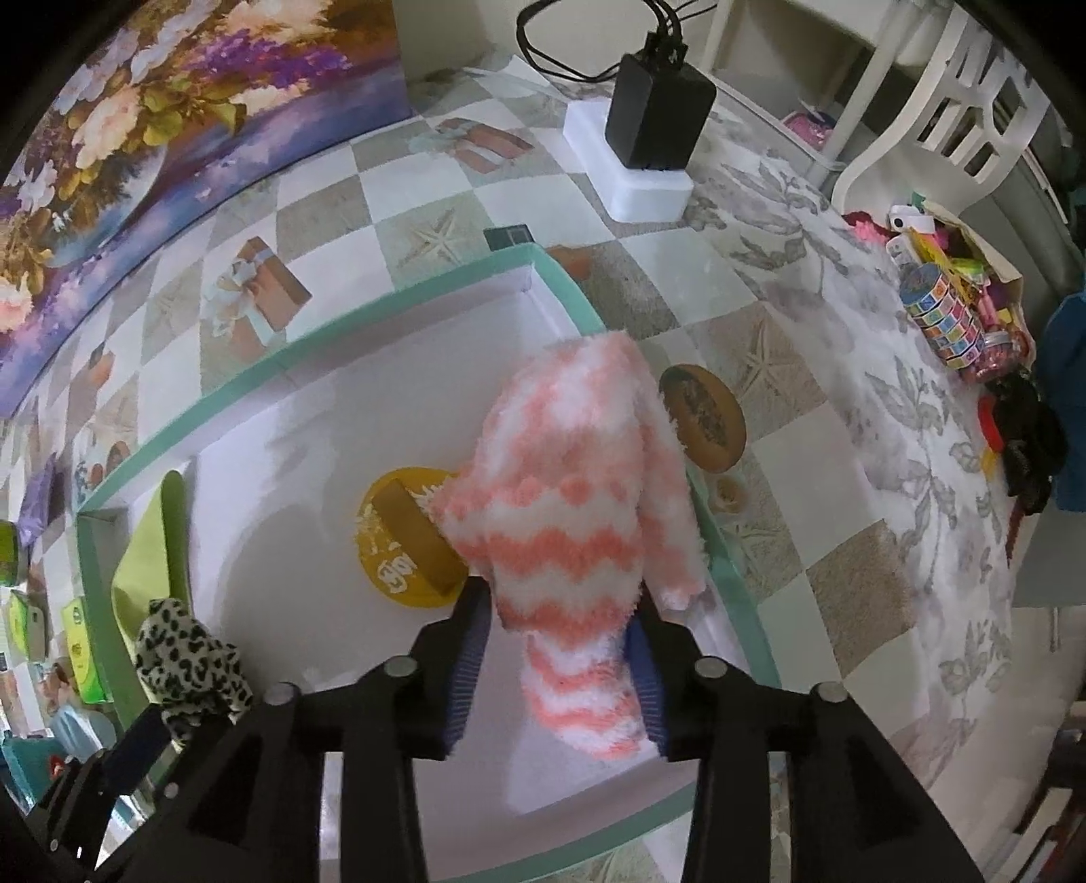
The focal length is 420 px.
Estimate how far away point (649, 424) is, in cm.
13.1
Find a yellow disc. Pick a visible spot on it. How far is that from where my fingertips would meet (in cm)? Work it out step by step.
Where the fingertips would meet: pixel (553, 593), depth ~ 12.9 cm
Yellow disc: pixel (400, 544), depth ~ 13.9 cm
Ahead = object depth - fingertip depth = 13.9 - 12.9 = 1.0 cm
Right of the fingertips ~ -5.4 cm
Down from the fingertips ~ -1.3 cm
Distance = sqrt(ahead**2 + right**2 + down**2) = sqrt(1.0**2 + (-5.4)**2 + (-1.3)**2) = 5.6 cm
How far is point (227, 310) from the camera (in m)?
0.18
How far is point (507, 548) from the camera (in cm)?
10.0
